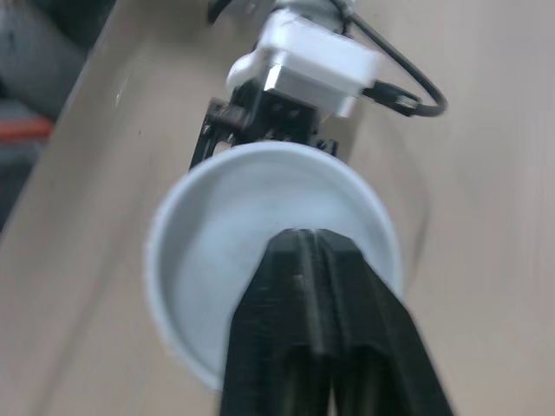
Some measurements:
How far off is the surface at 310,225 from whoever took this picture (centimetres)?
10.1 cm
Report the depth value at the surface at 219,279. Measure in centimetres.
9.8 cm
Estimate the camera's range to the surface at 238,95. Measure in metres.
0.184 m
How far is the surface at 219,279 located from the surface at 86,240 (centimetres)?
14.1 cm
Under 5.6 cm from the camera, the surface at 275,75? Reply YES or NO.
NO
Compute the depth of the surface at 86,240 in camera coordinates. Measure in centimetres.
20.1 cm
